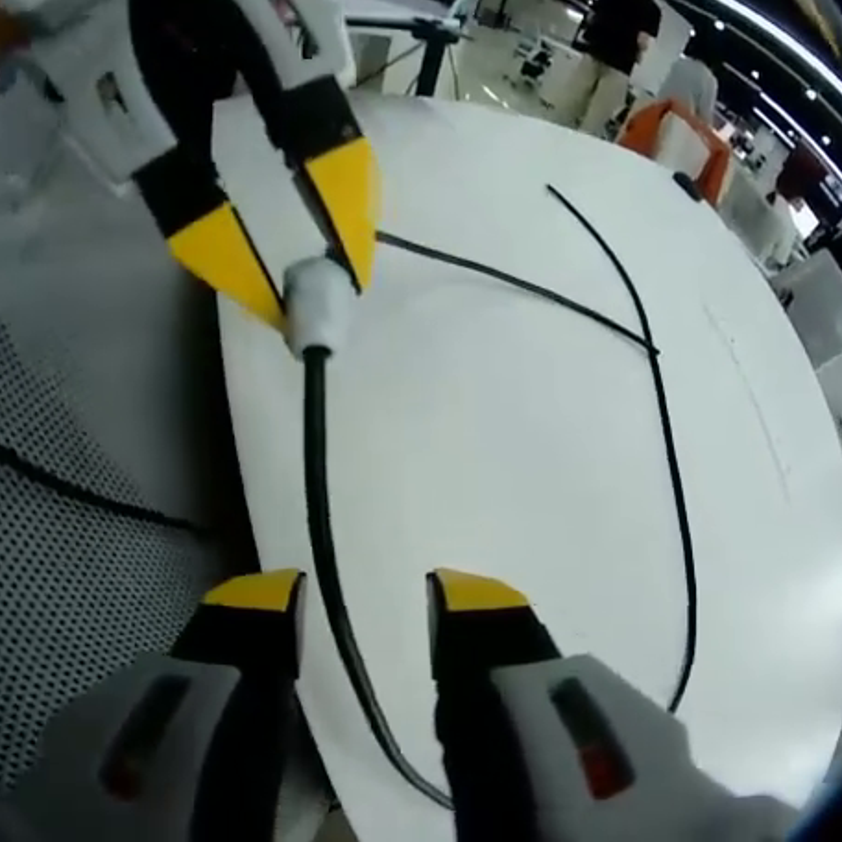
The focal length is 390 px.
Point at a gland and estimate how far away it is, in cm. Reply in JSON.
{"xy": [316, 303], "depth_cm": 10.8}
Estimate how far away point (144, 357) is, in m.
0.208
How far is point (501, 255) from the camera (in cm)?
30.4
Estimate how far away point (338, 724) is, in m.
0.141
